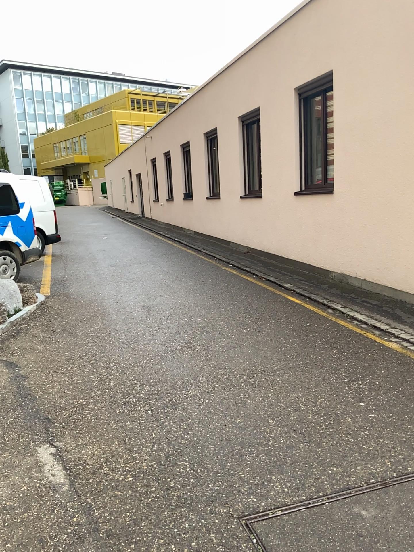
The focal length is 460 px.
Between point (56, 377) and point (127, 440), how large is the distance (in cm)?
121

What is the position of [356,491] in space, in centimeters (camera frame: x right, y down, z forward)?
(76, 113, 233)

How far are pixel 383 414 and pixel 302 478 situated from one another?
98cm

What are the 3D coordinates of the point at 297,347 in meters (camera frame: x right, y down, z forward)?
(0.87, 0.74, 4.38)

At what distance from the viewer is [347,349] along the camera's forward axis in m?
4.34

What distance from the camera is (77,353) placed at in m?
4.29

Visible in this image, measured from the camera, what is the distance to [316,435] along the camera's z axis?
2844 mm

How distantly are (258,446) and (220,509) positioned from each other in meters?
0.58

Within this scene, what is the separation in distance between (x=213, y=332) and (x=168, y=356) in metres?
0.75

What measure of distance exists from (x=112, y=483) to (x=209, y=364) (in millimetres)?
1684

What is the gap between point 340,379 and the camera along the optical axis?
365cm

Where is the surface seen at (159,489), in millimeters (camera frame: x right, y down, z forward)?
(-241, 1137, 2375)

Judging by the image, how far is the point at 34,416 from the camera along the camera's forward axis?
10.3ft

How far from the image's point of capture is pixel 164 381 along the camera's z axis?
3.67 metres

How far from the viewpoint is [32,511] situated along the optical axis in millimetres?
2242

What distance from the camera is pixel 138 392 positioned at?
3484mm

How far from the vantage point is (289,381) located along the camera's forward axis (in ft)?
11.9
